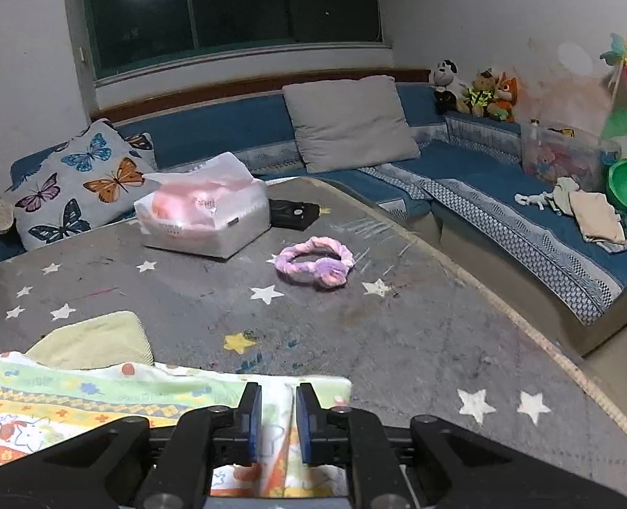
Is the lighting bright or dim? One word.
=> Dim
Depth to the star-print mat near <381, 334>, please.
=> 25.3 cm
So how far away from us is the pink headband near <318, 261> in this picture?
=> 30.0 cm
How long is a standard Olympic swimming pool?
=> An Olympic swimming pool is 50 metres long.
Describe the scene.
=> A black gripper reaches over a grey table covering printed with stars, which holds a fluffy pink and purple band, a pack of tissues and some folded cloths. Behind it is a blue corner sofa with a butterfly cushion, a plain grey cushion and a few stuffed toys. A dark window is set in the wall above the sofa.
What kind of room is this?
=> A living room
